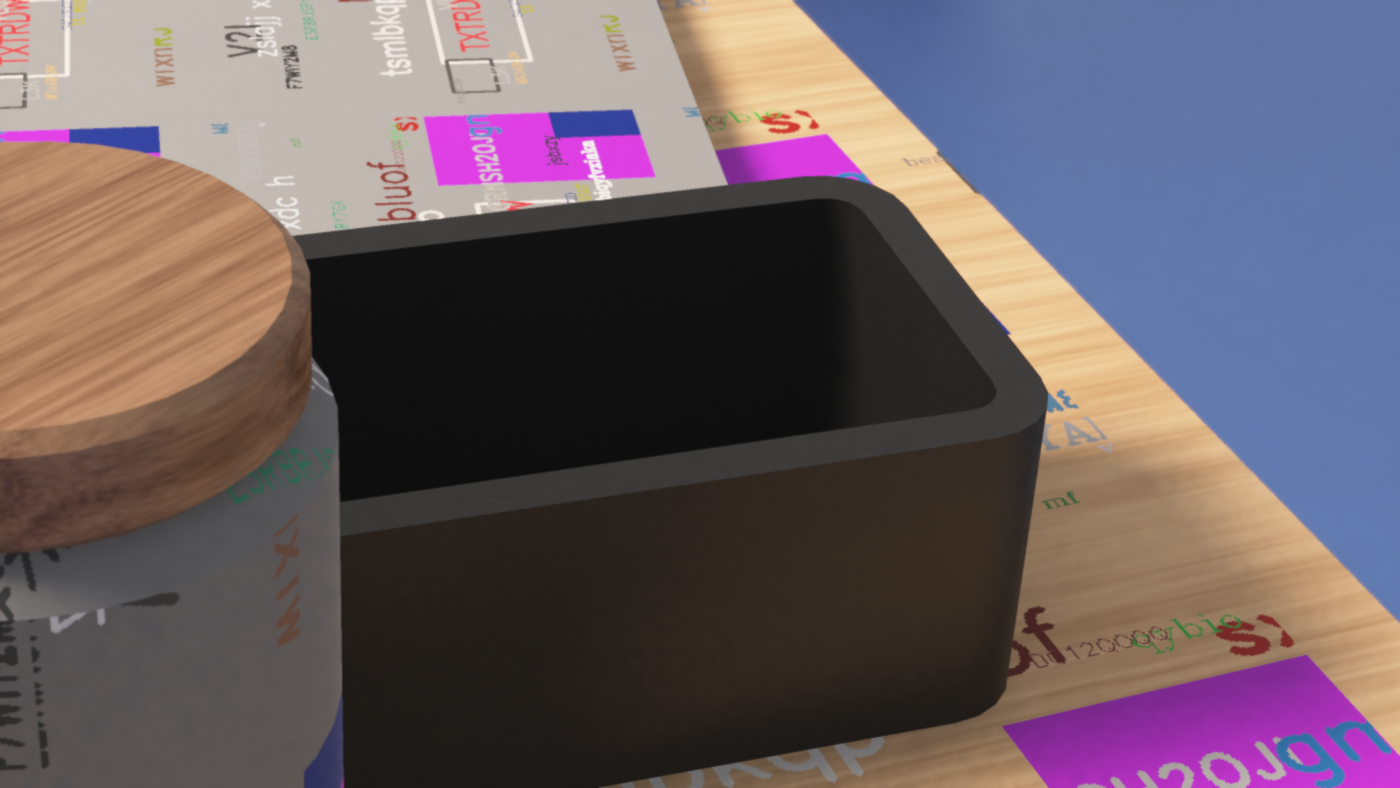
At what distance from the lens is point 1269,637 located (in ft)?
1.577

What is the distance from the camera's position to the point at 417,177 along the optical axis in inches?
22.60

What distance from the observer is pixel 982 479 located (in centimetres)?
43.1

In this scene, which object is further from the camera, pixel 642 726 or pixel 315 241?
pixel 315 241

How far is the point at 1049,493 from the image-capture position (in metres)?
0.513

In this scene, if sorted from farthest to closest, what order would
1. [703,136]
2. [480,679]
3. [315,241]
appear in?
[703,136] → [315,241] → [480,679]

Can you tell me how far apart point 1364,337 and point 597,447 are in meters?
1.757

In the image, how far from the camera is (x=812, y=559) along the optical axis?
429 mm

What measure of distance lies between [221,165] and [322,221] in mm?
30

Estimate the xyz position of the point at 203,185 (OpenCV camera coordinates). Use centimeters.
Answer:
(-5.7, -2.4, 32.8)

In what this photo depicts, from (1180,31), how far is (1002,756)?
2223 millimetres

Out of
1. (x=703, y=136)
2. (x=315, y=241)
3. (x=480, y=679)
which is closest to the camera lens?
(x=480, y=679)

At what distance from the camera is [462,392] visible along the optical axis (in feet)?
1.586

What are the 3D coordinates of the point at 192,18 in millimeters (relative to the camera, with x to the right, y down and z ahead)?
(-111, -82, 628)

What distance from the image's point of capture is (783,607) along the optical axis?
43.2 centimetres

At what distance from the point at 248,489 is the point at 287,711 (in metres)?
0.029

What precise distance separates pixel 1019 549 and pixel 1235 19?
2.262m

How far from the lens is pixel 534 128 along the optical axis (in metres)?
0.594

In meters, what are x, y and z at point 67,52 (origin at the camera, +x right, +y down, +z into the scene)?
(-0.134, -0.073, 0.611)

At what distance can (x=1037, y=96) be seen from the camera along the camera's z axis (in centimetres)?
248.1

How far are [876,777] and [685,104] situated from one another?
8.03 inches
